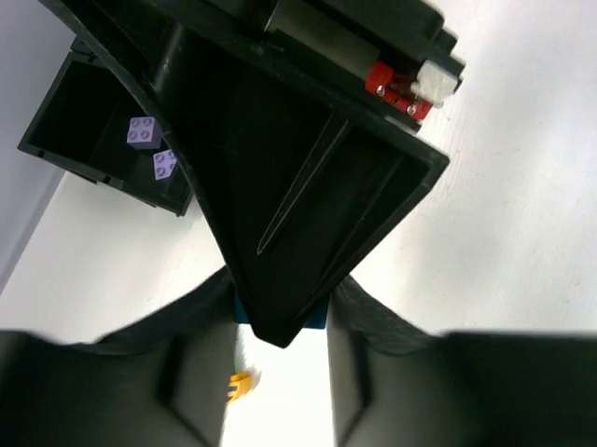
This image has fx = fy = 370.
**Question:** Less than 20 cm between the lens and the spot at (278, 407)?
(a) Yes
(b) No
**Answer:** (b)

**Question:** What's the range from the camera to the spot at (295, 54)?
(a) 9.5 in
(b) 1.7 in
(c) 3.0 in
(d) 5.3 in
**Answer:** (c)

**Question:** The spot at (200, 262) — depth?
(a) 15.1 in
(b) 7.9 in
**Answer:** (a)

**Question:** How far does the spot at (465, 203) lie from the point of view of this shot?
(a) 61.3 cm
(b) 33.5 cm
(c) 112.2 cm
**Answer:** (b)

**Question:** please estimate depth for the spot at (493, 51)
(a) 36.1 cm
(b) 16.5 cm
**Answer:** (a)

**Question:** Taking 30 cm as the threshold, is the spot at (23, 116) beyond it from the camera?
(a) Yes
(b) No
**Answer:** (a)

